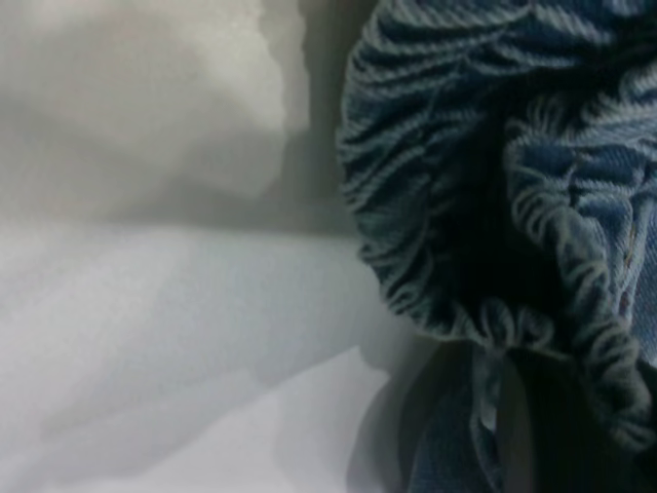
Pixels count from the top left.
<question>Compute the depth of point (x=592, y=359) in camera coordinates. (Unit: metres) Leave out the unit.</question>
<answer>0.109</answer>
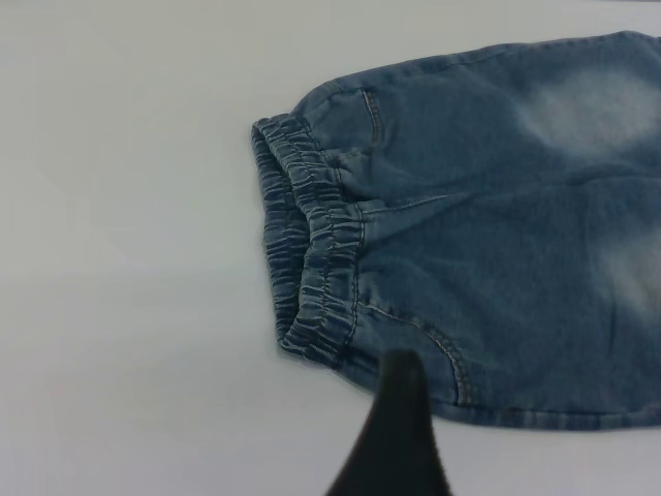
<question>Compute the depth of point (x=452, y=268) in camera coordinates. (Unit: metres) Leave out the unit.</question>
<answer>0.491</answer>
